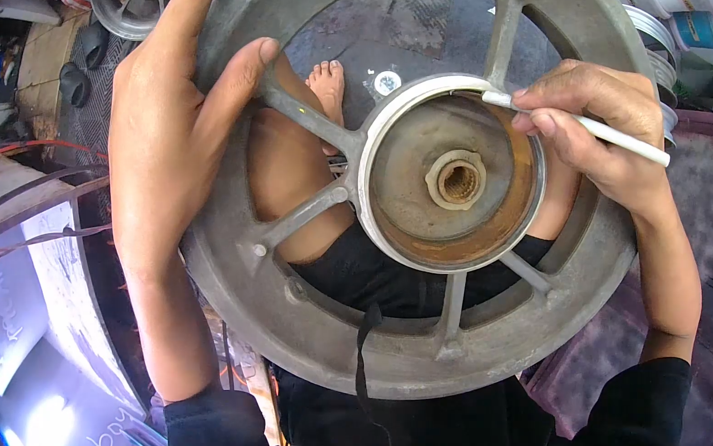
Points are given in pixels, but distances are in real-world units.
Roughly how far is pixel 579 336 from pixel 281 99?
1141 millimetres

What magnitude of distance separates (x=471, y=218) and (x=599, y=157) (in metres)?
0.148

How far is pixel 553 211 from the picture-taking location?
255mm

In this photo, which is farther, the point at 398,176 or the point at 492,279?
the point at 492,279

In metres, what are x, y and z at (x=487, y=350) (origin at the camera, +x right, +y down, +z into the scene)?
(0.126, 0.129, 0.234)

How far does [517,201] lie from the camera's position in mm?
224

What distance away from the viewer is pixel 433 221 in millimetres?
246

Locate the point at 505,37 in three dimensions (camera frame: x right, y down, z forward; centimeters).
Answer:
(10.6, -13.3, 14.8)

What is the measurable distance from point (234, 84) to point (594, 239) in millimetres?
311

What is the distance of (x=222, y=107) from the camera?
0.107m

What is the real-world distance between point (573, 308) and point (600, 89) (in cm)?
21.6

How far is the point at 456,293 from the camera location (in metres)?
0.243

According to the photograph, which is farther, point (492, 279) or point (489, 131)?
point (492, 279)

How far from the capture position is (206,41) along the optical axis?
0.342 feet

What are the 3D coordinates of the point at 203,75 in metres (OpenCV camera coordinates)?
(-0.081, -0.074, 0.115)

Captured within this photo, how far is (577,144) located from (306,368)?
23.4 cm

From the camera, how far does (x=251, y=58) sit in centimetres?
11.2

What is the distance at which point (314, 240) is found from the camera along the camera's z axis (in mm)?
282

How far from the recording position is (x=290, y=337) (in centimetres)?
20.1

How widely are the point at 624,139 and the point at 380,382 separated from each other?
0.249 metres
